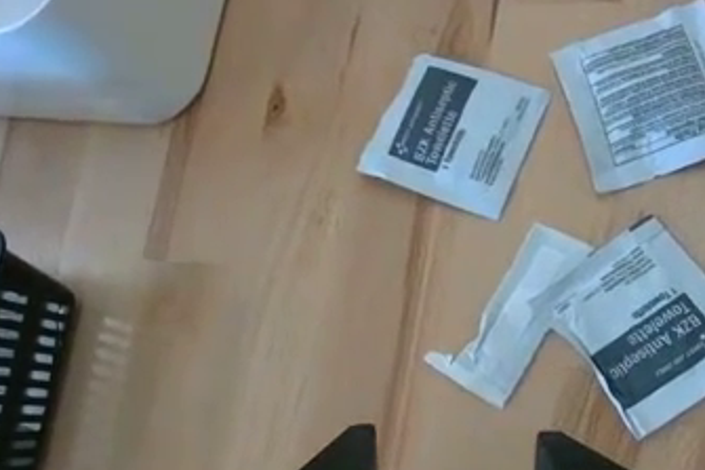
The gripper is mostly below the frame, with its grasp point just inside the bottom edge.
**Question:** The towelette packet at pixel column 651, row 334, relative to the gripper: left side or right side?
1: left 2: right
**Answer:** 2: right

